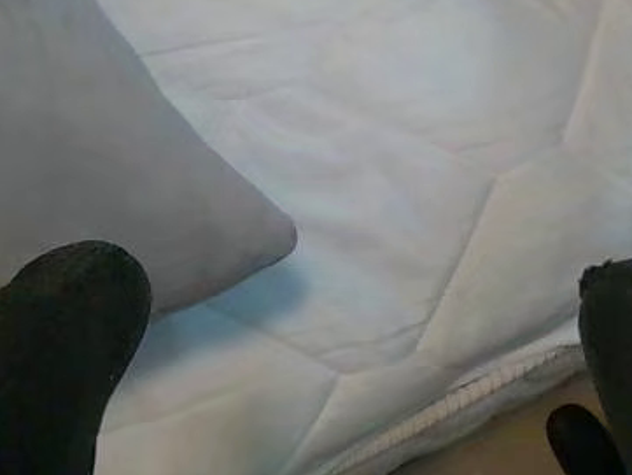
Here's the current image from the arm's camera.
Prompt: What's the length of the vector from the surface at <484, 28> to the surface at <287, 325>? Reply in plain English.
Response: From the surface at <484, 28> to the surface at <287, 325> it is 164 mm.

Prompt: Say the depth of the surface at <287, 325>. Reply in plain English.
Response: Measured from the camera, the surface at <287, 325> is 301 mm away.

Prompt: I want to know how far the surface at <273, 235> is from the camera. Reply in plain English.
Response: The z-distance from the camera to the surface at <273, 235> is 237 mm.

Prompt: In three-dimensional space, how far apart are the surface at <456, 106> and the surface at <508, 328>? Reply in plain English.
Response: The segment joining the surface at <456, 106> and the surface at <508, 328> has a length of 103 mm.

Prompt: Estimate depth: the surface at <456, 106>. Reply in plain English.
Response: The surface at <456, 106> sits 324 mm from the camera.

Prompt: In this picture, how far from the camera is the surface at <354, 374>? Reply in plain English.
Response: The range from the camera to the surface at <354, 374> is 309 mm.

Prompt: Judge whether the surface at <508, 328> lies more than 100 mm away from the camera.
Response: yes

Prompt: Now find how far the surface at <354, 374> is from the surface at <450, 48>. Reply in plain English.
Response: A string stretched from the surface at <450, 48> to the surface at <354, 374> would measure 154 mm.

